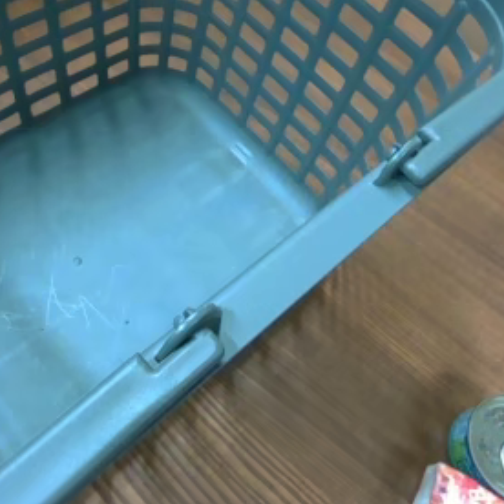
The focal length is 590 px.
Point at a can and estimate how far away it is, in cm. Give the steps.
Location: (495, 431)
Edges: (496, 397), (498, 494)
Span in the image = sqrt((498 - 496)^2 + (494 - 397)^2) = 97 px
True span: about 6.7 cm
Distance from the camera = focal length * true span / span in the image = 590 * 6.7 / 97 = 40.8 cm
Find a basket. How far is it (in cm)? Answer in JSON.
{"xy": [57, 115], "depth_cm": 47.6}
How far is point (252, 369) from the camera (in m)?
0.444
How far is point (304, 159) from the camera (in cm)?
46.9
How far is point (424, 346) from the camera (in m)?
0.482
